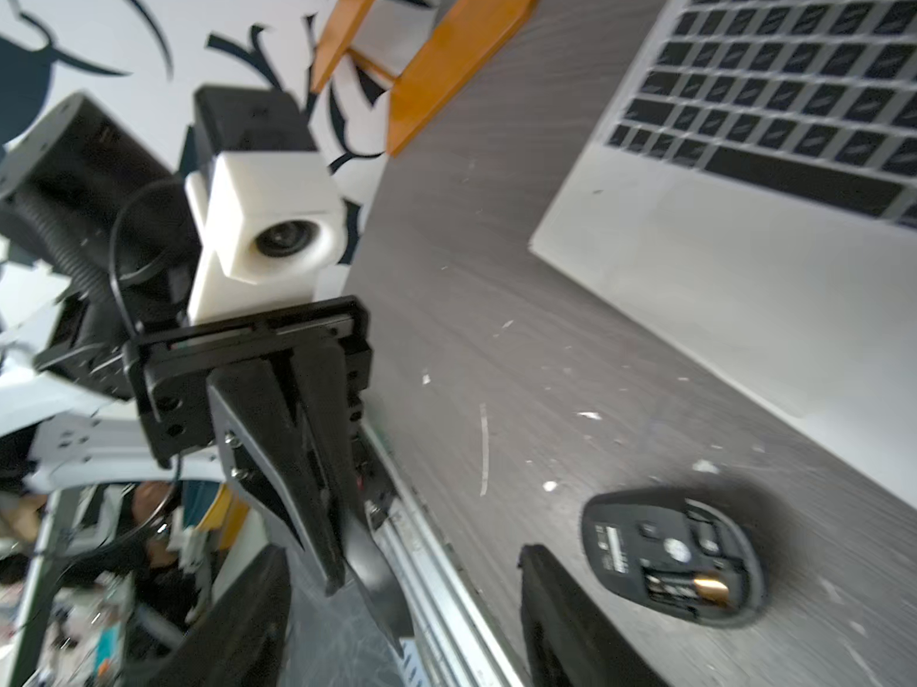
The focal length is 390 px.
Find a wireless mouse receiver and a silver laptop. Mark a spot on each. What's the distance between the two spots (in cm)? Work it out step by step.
Wireless mouse receiver: at (672, 553), depth ≈ 20.8 cm
Silver laptop: at (773, 207), depth ≈ 22.0 cm
Offset across the image ≈ 18.7 cm
Depth offset = 22.0 − 20.8 = 1.2 cm
Total distance = √(offset across the image² + depth offset²) = √(18.7² + 1.2²) = 18.7 cm
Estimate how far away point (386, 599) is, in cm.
12.2
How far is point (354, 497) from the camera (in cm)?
13.9
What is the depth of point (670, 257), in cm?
26.0
